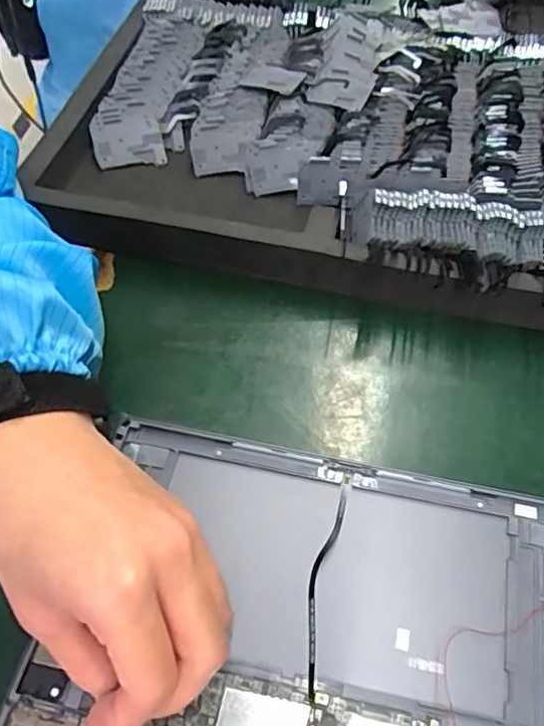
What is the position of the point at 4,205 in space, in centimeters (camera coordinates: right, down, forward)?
(-14.0, -8.4, 31.0)

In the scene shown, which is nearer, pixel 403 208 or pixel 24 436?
pixel 24 436

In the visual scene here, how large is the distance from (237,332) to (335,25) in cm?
28.7

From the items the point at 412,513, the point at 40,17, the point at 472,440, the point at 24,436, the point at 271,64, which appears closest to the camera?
the point at 24,436

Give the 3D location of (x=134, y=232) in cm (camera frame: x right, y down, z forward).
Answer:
(-9.2, -8.9, 39.2)

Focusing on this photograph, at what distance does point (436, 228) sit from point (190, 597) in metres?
0.270

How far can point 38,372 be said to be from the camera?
0.253 metres

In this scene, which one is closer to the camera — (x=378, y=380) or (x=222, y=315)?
(x=378, y=380)

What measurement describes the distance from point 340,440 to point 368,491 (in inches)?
1.84

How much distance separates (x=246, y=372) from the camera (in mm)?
362

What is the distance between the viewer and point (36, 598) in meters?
0.212

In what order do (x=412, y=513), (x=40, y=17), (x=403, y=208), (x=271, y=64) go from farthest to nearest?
(x=40, y=17), (x=271, y=64), (x=403, y=208), (x=412, y=513)

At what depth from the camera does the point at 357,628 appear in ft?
0.851

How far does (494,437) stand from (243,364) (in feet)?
0.541

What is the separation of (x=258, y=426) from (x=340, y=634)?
0.128 meters

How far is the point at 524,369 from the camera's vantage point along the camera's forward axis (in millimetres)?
359

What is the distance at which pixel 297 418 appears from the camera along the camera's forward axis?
34.3 centimetres

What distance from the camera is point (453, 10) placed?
0.476 m

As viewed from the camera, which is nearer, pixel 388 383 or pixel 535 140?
pixel 388 383

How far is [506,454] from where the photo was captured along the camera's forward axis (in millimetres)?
327

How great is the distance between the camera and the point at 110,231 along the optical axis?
396 millimetres

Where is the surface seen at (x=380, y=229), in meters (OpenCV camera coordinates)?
(0.074, -0.089, 0.365)

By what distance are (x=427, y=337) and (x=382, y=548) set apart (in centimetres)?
15.3
